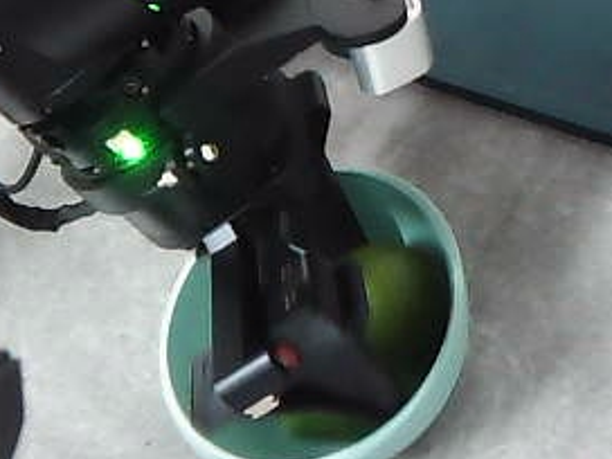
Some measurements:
Q: How far into the scene is point column 178, row 361, counting from the camera? Round it.
A: 39 centimetres
Q: How far are point column 543, row 122 and point column 527, row 338 from each other? Round it.
A: 10 centimetres
Q: distance camera point column 169, row 437
Round it.
A: 44 centimetres
